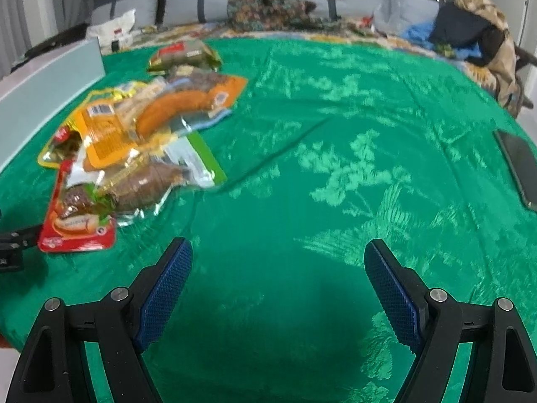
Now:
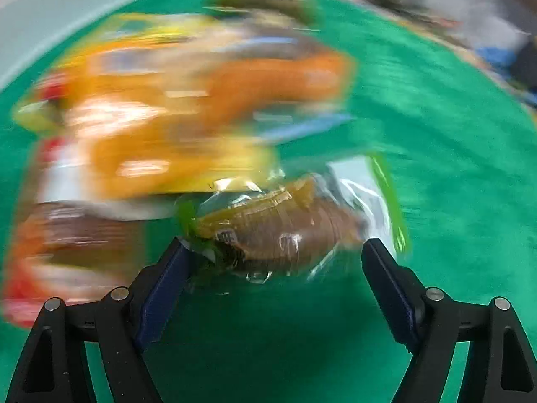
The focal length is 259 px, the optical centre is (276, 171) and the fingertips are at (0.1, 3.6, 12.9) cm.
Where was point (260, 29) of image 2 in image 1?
[176, 77]
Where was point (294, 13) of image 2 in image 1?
[206, 60]
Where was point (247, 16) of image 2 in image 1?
[171, 72]
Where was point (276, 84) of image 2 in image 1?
[179, 104]
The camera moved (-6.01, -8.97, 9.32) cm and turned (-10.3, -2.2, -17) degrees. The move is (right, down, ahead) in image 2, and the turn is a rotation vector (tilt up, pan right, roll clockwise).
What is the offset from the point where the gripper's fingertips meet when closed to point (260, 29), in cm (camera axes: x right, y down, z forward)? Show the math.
Same point in image 1: (176, 77)
Lens distortion: too large to triangulate
Depth ≈ 18.0 cm
Right of the camera ≈ -1.2 cm
Down from the camera ≈ -11.0 cm
Offset = (right, down, depth) − fingertips = (-1.2, -11.0, 18.0) − (0.1, 3.6, 12.9) = (-1.3, -14.6, 5.1) cm
Between the fingers? no
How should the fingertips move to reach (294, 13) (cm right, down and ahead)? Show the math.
Same point in image 1: (206, 60)
Lens distortion: too large to triangulate
Depth ≈ 24.3 cm
Right of the camera ≈ 1.9 cm
Down from the camera ≈ -17.1 cm
Offset = (right, down, depth) − fingertips = (1.9, -17.1, 24.3) − (0.1, 3.6, 12.9) = (1.8, -20.7, 11.4) cm
Between the fingers? no
